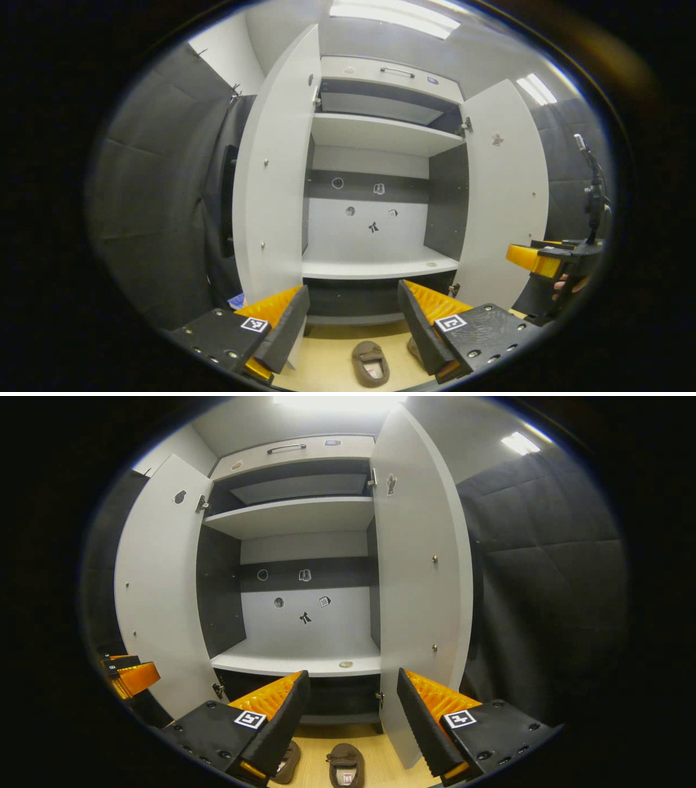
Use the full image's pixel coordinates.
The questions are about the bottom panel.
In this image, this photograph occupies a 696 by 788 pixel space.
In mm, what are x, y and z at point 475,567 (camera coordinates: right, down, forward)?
(710, -161, 831)

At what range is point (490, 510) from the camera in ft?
2.13

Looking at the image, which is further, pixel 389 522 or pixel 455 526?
pixel 389 522

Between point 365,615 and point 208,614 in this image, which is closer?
point 208,614

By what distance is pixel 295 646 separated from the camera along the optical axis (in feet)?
1.76

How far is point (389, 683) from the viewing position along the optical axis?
0.995 ft

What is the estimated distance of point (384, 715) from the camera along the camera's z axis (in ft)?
1.09

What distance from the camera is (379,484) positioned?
317mm

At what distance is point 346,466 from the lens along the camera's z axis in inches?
17.46

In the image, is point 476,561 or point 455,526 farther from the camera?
point 476,561

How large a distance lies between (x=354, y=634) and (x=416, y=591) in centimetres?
50.4

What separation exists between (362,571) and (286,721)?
0.62 m

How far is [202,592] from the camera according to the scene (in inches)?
14.97

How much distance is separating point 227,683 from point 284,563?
51.1 cm

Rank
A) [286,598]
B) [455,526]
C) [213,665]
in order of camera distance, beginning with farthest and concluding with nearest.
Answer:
[286,598]
[213,665]
[455,526]

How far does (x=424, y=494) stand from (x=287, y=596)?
1.941 feet

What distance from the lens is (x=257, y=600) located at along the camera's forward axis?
632 millimetres

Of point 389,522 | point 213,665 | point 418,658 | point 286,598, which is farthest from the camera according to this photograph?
point 286,598

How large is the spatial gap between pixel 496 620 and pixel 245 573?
1175mm

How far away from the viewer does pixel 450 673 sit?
11.7 cm

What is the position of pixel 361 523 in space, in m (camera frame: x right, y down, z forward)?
(0.045, -0.264, 0.578)

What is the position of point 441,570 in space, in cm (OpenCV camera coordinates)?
(7.9, -2.2, 13.9)

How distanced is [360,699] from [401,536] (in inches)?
20.90
